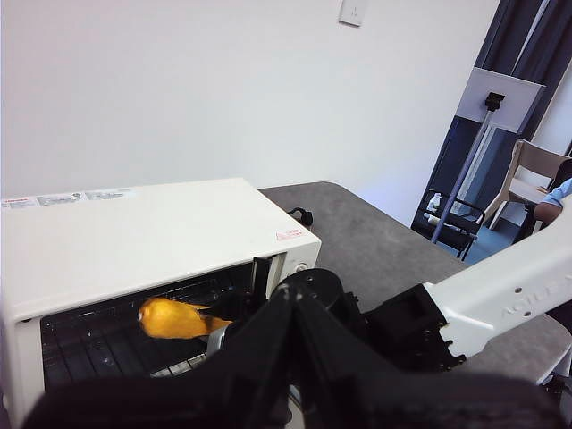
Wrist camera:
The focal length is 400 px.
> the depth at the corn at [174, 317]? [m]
About 0.416 m
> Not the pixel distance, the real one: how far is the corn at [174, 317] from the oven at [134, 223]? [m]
About 0.135 m
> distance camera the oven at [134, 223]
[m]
About 0.484 m
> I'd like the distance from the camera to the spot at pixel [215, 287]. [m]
About 0.605 m
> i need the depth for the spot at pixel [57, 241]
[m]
About 0.423 m
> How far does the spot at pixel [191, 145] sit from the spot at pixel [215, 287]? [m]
About 0.471 m
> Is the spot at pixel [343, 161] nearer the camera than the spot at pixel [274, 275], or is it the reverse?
The spot at pixel [274, 275]
